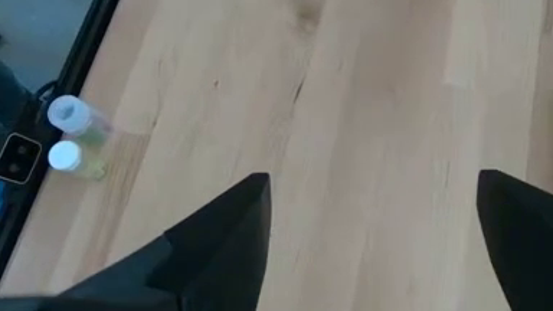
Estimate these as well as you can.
From where the picture was taken, the spot at pixel x=134, y=205 is about 49.0 cm away.
In camera coordinates, the spot at pixel x=85, y=26 has a depth of 55.2 cm.
The spot at pixel x=399, y=30 sits 49.0 cm from the camera.
The spot at pixel x=193, y=65 sits 52.0 cm from the camera.
From the viewpoint of this photo, the spot at pixel x=403, y=120 is 46.6 cm away.
